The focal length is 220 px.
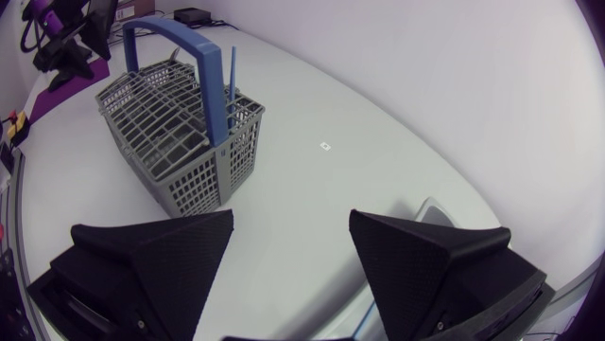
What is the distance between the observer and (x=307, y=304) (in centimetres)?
21.5

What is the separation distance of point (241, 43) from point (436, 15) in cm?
63.1

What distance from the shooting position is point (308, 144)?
393 millimetres

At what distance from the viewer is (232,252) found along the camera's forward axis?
0.787 ft

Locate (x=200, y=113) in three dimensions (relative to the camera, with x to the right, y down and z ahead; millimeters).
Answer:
(-99, -50, 211)

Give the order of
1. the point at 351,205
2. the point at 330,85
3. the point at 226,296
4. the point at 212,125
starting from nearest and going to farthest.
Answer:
the point at 212,125 → the point at 226,296 → the point at 351,205 → the point at 330,85

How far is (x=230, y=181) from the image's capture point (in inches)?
10.14

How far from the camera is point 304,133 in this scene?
0.413 meters

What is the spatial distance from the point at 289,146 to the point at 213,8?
96.7 cm

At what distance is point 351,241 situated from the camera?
0.283 m

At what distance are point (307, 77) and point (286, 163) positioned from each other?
1.078 ft

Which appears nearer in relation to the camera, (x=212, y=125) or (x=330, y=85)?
(x=212, y=125)

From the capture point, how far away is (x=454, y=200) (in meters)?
0.381

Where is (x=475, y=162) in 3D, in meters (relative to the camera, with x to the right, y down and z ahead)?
(0.482, 0.007, 0.422)

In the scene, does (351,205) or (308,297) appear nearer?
(308,297)

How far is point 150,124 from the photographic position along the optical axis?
0.183 meters

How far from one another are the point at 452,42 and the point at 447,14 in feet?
0.224

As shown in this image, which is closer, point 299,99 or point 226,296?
point 226,296

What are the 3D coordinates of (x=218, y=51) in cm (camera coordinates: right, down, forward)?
(-5.5, -7.9, 13.6)

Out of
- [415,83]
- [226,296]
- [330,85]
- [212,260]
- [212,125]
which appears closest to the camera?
[212,260]

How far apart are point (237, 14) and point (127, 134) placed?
84.5 centimetres

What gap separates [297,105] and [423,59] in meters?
0.338

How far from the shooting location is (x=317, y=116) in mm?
458
